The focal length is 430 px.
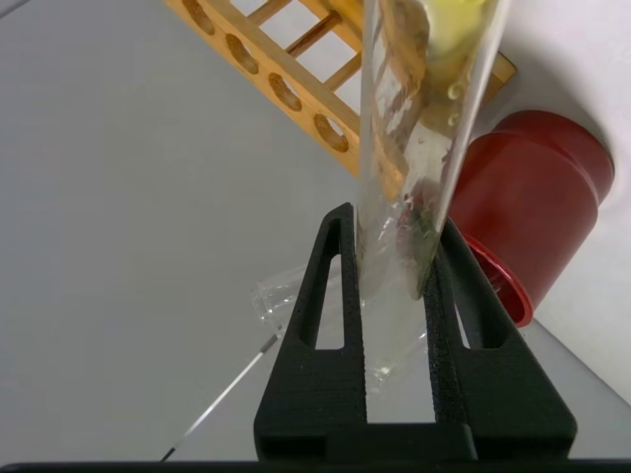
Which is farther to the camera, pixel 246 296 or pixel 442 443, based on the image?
pixel 246 296

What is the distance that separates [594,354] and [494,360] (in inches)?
14.89

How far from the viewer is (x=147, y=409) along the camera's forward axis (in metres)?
0.37

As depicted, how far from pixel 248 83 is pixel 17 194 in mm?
231

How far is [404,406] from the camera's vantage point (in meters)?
0.38

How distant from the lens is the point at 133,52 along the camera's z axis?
427 millimetres

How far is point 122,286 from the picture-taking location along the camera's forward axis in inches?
15.37

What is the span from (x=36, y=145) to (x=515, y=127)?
40.9 centimetres

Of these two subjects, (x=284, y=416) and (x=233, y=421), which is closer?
(x=284, y=416)

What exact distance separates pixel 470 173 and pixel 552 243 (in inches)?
1.97

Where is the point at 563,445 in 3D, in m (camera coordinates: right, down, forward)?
(0.038, 0.032, 0.062)

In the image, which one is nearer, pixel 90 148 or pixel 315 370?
pixel 315 370

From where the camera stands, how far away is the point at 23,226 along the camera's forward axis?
1.295 feet

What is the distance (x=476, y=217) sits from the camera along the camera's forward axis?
184 millimetres

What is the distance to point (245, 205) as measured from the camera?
408mm

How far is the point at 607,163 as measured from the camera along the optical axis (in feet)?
0.64

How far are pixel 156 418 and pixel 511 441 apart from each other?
373mm

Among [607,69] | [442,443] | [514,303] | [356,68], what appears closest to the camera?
[442,443]

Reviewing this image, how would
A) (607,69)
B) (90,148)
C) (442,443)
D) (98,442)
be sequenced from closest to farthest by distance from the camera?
1. (442,443)
2. (607,69)
3. (98,442)
4. (90,148)

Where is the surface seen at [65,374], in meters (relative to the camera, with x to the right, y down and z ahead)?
(-0.210, 0.116, 0.376)

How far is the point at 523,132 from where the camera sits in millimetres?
202

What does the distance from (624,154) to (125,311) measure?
1.265 feet

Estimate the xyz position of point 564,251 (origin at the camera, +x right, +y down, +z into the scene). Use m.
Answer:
(0.116, 0.007, 0.187)
